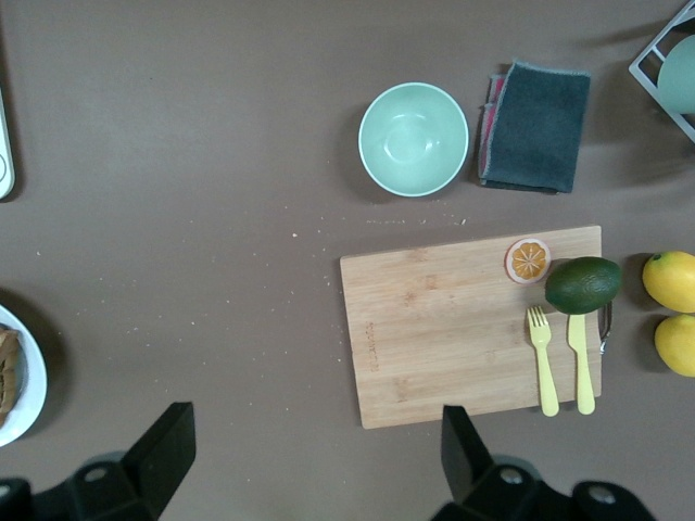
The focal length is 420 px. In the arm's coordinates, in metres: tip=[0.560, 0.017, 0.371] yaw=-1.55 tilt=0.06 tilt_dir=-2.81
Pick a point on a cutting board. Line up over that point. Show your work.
Cutting board: at (438, 326)
Spot straight below the gripper: (333, 258)
Gap right in the picture ≈ 0.132 m
Gap up in the picture ≈ -0.087 m
Picture right, in the arm's axes = (cos(yaw), sin(yaw)) = (cos(-1.55), sin(-1.55)) = (0.021, -1.000)
Picture up, in the arm's axes = (-sin(yaw), cos(yaw)) = (1.000, 0.021)
Move = gap right * picture right + gap up * picture up = 0.132 * (0.021, -1.000) + (-0.087) * (1.000, 0.021) = (-0.084, -0.134) m
New position = tip + move = (0.560, 0.017) + (-0.084, -0.134) = (0.476, -0.117) m
Length of the move = sqrt((-0.084)^2 + (-0.134)^2) = 0.158 m
Lined up before moving (within 0.02 m)? 0.158 >= 0.02, so no
